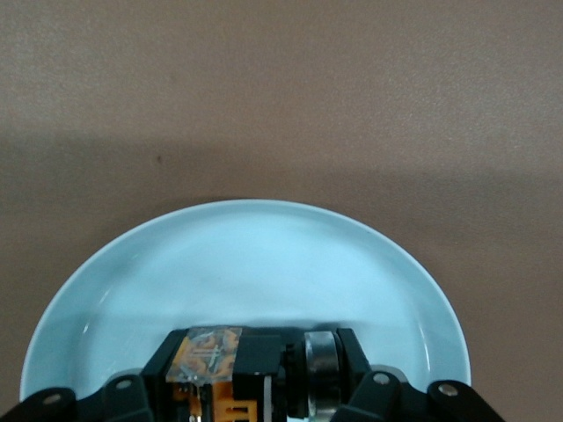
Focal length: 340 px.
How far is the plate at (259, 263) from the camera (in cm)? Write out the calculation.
Real size ≈ 15.3 cm
Edges: (52, 301), (442, 292)
Size in the image = √((442 - 52)² + (301 - 292)²) = 390 px
Depth = focal length · real size / size in the image = 340 · 15.3 / 390 = 13.3 cm
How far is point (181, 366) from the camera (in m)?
0.127
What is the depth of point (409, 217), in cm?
15.1
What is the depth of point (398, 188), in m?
0.148
